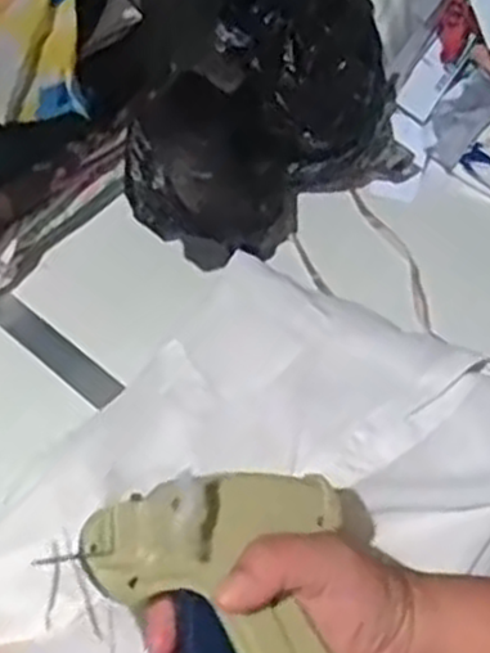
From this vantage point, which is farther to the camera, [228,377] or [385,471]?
[228,377]

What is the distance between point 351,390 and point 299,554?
0.165 m

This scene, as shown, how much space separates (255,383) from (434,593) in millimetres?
174

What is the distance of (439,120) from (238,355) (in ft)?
0.781

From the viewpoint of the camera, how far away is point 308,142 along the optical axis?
61.9cm

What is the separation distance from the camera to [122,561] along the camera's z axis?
1.259ft

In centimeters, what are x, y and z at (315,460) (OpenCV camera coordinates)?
(4.0, 7.4, 51.4)

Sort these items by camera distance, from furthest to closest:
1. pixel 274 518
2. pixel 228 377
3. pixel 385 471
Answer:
1. pixel 228 377
2. pixel 385 471
3. pixel 274 518

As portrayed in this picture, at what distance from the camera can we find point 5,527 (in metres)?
0.513

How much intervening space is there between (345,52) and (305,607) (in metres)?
0.365

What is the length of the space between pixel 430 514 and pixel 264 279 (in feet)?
0.623

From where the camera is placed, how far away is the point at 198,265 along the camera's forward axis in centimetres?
63.6

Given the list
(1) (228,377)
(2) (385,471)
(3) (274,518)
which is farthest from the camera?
(1) (228,377)

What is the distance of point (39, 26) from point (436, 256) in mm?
289

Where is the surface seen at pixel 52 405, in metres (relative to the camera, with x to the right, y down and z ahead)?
(-0.114, 0.048, 0.581)

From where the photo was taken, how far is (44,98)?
0.574m

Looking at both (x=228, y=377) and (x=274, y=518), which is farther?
(x=228, y=377)

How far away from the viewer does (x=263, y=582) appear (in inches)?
15.13

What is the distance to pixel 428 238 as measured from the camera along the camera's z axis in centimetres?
63.5

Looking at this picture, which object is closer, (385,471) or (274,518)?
(274,518)

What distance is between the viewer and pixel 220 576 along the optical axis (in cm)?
39.6

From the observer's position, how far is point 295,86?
23.59 inches

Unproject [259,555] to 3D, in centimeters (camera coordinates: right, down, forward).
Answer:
(0.7, 9.5, 38.7)
